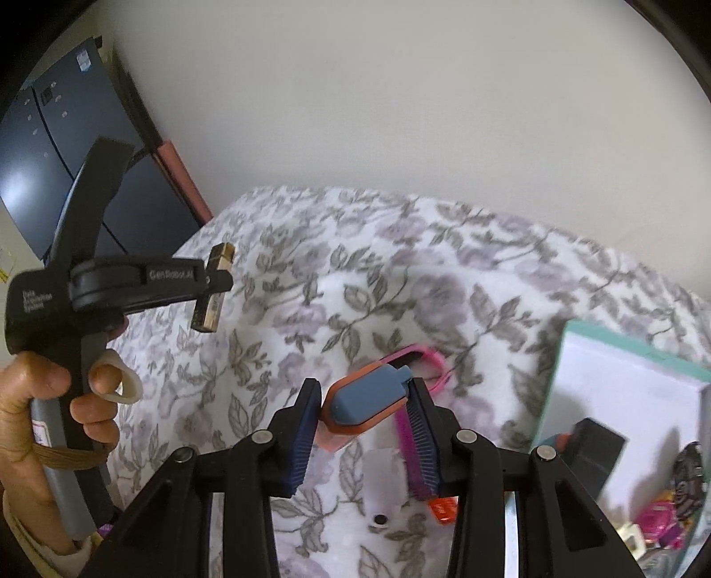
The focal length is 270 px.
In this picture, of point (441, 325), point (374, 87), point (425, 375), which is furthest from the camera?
point (374, 87)

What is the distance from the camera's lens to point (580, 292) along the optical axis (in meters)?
0.223

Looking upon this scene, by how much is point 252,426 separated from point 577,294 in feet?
1.207

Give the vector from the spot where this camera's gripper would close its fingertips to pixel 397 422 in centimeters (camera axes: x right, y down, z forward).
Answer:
(2.9, 5.2, 8.1)

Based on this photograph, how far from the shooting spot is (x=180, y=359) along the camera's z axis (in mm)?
346

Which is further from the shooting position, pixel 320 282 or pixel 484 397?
pixel 320 282

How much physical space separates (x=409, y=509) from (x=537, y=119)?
1.392 ft

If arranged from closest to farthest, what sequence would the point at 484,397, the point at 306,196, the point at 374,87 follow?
1. the point at 484,397
2. the point at 374,87
3. the point at 306,196

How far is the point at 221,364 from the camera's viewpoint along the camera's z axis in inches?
12.34

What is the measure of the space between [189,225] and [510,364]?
1.637m

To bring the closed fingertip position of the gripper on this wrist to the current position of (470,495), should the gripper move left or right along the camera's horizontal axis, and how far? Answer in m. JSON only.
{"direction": "right", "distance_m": 0.026}

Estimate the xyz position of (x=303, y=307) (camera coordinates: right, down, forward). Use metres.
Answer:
(-0.070, -0.007, 0.331)

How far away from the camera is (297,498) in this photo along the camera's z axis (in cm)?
19.2

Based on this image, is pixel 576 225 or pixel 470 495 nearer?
pixel 470 495

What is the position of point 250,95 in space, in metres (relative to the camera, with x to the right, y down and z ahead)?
(-0.266, -0.528, 0.466)

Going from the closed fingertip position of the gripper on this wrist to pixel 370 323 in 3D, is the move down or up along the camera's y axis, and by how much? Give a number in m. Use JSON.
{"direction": "up", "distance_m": 0.026}

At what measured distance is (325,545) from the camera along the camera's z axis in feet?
0.525

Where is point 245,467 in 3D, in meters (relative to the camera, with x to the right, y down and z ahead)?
(-0.032, 0.043, 0.062)

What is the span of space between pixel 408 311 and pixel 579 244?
0.801 ft

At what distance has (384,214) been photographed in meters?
0.403

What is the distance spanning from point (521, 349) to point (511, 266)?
10.7 cm

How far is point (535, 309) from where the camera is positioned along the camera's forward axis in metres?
0.231

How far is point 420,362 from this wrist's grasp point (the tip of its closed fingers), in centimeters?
12.4

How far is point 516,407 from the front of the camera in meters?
0.188

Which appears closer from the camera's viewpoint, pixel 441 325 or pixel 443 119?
pixel 441 325

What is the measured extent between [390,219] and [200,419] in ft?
1.239

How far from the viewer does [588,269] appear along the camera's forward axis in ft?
0.765
